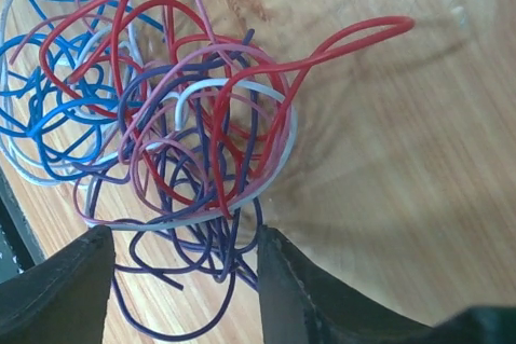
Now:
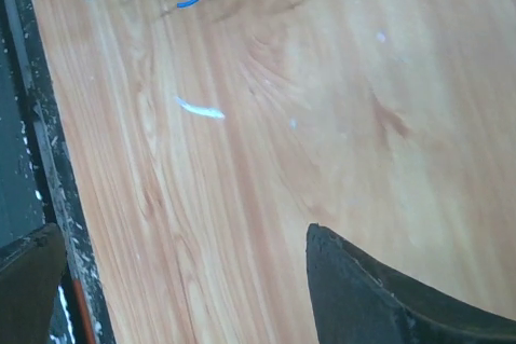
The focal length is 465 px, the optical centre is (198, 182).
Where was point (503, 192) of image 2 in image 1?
[412, 68]
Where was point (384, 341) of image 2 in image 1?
on the gripper
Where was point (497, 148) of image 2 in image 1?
[387, 1]
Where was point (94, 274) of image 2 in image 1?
hidden
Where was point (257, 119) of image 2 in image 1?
hidden
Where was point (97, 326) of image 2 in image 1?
hidden
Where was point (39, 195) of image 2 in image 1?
out of view
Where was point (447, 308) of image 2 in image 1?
on the gripper
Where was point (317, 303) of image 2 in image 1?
on the gripper
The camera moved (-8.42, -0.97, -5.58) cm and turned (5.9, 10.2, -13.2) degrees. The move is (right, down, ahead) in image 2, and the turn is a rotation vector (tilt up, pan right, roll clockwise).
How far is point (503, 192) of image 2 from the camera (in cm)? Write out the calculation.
Match in image 1: (412, 68)
Lens distortion: small
With the camera's turn undone = (412, 68) rotated by (-5.9, -10.2, 13.2) degrees = (330, 161)
Parallax in x = 330 - 503 = -173 px
Pixels from centre = 330 - 198 = 132 px
Depth = (focal length * move right - pixels from centre * move ahead) / parallax = (465 * (-8.42) - 132 * (-5.58)) / (-173) = (-3915.3 - (-736.56)) / (-173) = -3178.74 / (-173) = 18.4 cm
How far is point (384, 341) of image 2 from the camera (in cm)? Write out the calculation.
Match in image 1: it moves with the camera, so can't triangulate
Depth: about 8.2 cm
